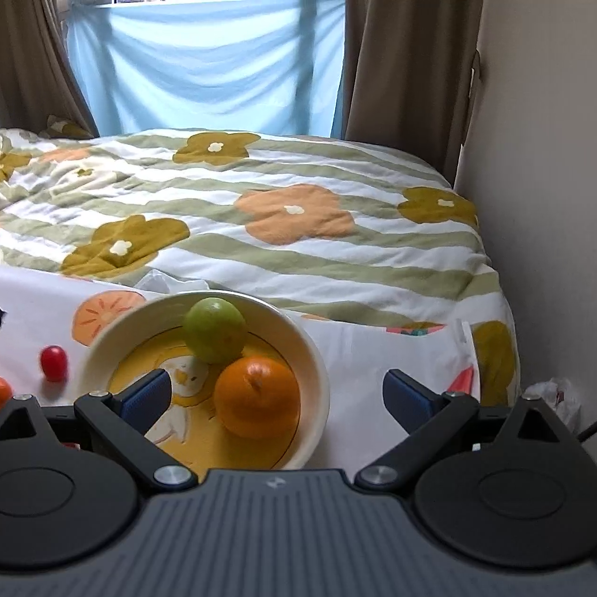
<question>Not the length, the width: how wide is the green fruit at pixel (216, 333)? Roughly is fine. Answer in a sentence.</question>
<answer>Measured across, the green fruit at pixel (216, 333) comes to 5 centimeters.</answer>
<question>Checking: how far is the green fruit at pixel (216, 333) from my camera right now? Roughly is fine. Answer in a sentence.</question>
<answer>Seen from the camera, the green fruit at pixel (216, 333) lies at a depth of 28 centimeters.</answer>
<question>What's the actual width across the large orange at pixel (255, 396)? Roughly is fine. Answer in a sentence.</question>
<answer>Width-wise, the large orange at pixel (255, 396) comes in at 6 centimeters.</answer>
